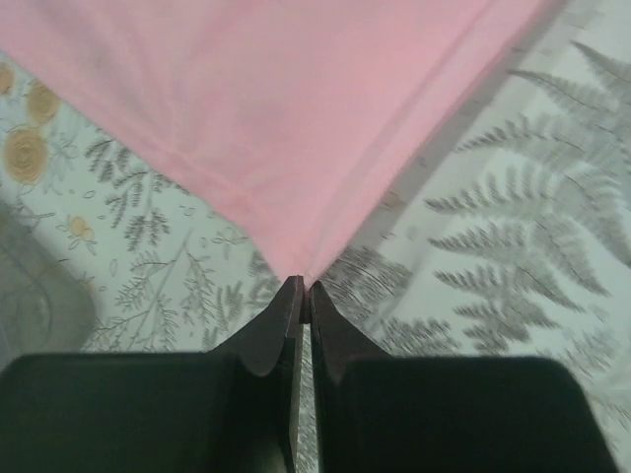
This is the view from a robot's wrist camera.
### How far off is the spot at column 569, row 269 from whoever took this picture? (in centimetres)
Roughly 18.1 centimetres from the viewpoint.

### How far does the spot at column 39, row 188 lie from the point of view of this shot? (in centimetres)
Estimated at 26.3 centimetres.

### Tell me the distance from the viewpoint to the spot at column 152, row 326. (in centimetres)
24.8 centimetres, roughly.

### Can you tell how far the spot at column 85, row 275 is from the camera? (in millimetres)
Looks like 259 millimetres.

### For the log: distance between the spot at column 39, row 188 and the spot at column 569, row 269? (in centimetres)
It's about 32.3 centimetres.

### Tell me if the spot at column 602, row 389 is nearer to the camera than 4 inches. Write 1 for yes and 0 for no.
0

